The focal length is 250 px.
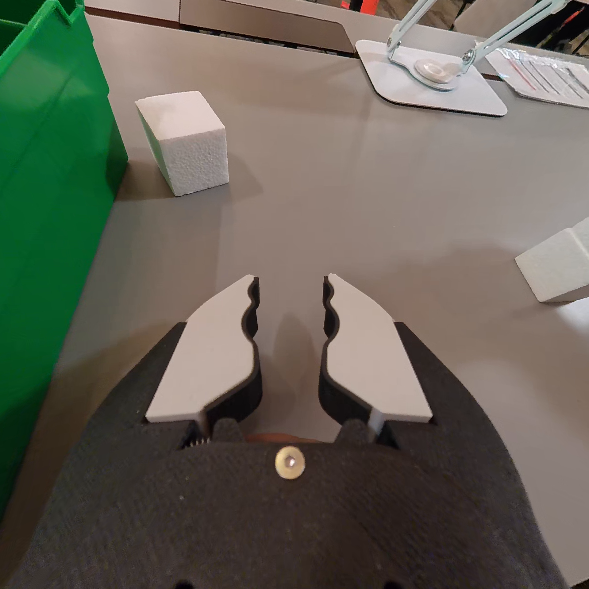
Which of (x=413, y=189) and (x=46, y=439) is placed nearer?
(x=46, y=439)

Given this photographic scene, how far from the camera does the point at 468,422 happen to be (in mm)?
61

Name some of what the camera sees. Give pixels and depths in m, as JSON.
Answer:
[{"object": "big green plastic bin", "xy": [54, 159], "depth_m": 0.124}]

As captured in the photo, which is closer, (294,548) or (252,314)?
(294,548)

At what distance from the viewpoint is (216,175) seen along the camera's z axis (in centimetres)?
21.0

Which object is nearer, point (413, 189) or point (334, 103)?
point (413, 189)

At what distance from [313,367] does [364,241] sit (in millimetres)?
124

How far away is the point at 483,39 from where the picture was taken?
20.22 inches

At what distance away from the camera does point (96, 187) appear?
0.167 metres

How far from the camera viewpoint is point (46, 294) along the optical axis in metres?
0.128

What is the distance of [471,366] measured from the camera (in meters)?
0.190

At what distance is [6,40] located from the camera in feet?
0.482

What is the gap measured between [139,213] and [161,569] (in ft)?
0.706

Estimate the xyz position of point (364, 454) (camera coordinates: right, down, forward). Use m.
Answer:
(0.014, 0.033, 0.051)

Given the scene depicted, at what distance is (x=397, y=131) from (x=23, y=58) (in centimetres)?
33.8

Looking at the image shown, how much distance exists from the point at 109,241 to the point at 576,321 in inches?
15.91

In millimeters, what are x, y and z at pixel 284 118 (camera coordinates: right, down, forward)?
(-11, -199, 280)

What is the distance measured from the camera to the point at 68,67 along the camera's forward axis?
12.9cm
